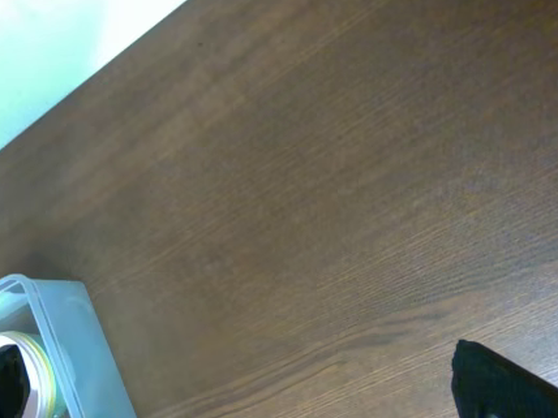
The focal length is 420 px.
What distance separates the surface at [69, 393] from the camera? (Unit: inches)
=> About 13.7in.
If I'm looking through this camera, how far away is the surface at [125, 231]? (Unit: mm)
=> About 464mm.
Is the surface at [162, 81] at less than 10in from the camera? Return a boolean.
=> False
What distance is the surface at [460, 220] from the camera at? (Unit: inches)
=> About 15.2in.
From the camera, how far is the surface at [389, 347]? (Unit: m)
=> About 0.388m.
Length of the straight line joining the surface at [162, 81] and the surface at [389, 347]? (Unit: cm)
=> About 36.6cm.
